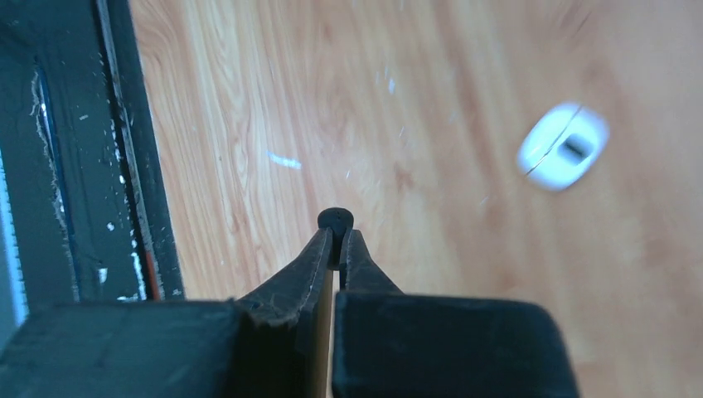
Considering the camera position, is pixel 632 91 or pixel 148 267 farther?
pixel 148 267

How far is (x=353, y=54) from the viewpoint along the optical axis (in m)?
0.29

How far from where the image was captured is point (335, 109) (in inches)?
11.48

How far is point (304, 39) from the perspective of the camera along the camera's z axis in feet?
0.98

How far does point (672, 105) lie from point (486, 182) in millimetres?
141

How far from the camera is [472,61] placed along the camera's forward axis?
277mm

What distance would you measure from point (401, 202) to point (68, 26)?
1.152 feet

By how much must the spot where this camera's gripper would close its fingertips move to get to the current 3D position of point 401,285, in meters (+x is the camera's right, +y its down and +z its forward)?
(0.048, 0.051, 0.128)

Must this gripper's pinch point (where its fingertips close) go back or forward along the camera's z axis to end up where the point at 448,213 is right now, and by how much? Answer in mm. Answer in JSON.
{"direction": "forward", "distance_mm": 126}

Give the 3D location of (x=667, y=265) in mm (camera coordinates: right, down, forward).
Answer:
(228, 49, 251)

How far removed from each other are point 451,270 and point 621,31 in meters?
0.22

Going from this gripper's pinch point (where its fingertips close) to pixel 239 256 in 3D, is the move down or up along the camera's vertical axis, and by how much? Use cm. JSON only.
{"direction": "down", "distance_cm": 3.2}

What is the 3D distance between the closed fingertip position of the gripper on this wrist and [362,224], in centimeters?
13.6

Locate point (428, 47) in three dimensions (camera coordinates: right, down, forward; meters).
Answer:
(0.064, -0.119, 0.282)

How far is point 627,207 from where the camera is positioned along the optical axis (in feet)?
0.84

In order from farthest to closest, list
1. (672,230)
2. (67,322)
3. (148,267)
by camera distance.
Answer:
(148,267)
(672,230)
(67,322)

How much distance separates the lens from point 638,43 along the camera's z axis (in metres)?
0.26

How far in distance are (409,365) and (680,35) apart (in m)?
0.35

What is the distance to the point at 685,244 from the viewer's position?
0.819 feet

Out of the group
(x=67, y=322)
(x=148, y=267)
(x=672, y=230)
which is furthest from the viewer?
(x=148, y=267)

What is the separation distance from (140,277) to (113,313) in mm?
327

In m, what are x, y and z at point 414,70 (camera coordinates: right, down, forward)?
(0.053, -0.100, 0.283)

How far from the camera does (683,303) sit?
0.25 m

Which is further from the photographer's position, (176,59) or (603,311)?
(176,59)

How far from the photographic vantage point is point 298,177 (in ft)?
0.96

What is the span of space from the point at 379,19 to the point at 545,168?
0.570ft

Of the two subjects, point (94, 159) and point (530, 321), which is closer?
point (530, 321)
